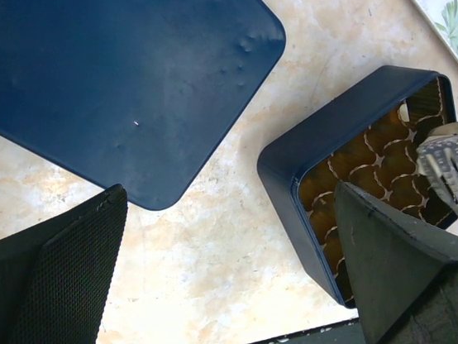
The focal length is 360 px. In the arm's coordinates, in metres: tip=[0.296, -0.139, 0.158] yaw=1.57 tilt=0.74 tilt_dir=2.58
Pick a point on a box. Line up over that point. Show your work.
Box: at (313, 162)
Going straight down, the gripper lands at: (150, 129)
Error right in the image ~ 0.114 m
Error up in the image ~ -0.027 m
Image right, in the arm's axes = (cos(yaw), sin(yaw)) = (cos(1.57), sin(1.57)) = (0.001, 1.000)
Image up, in the arm's axes = (-sin(yaw), cos(yaw)) = (-1.000, 0.001)
Move = error right * image right + error up * image up = 0.114 * (0.001, 1.000) + (-0.027) * (-1.000, 0.001) = (0.027, 0.114) m
Target = tip + move = (0.296, -0.139) + (0.027, 0.114) = (0.323, -0.025) m
Distance to move = sqrt(0.027**2 + 0.114**2) = 0.117 m
Lined up before the move (within 0.02 m)? 0.117 >= 0.02, so no
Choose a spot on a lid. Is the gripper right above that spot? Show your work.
Lid: at (106, 63)
Going straight down, the gripper lands at: (150, 129)
Error right in the image ~ -0.028 m
Error up in the image ~ 0.049 m
Image right, in the arm's axes = (cos(yaw), sin(yaw)) = (cos(1.57), sin(1.57)) = (0.001, 1.000)
Image up, in the arm's axes = (-sin(yaw), cos(yaw)) = (-1.000, 0.001)
Move = error right * image right + error up * image up = -0.028 * (0.001, 1.000) + 0.049 * (-1.000, 0.001) = (-0.049, -0.028) m
Target = tip + move = (0.296, -0.139) + (-0.049, -0.028) = (0.247, -0.167) m
Distance to move = sqrt((-0.049)**2 + (-0.028)**2) = 0.056 m
Lined up (within 0.02 m)? 0.056 >= 0.02, so no
